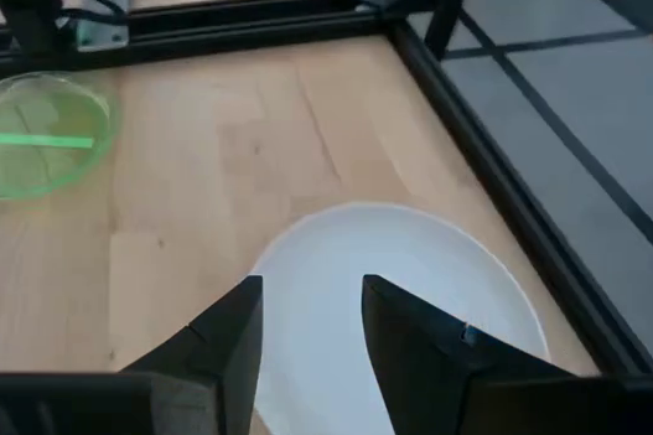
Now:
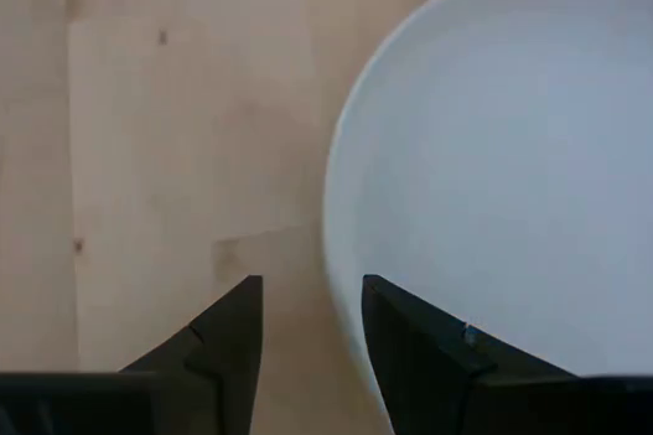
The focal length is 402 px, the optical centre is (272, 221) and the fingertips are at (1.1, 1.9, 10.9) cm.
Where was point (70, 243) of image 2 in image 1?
[106, 352]
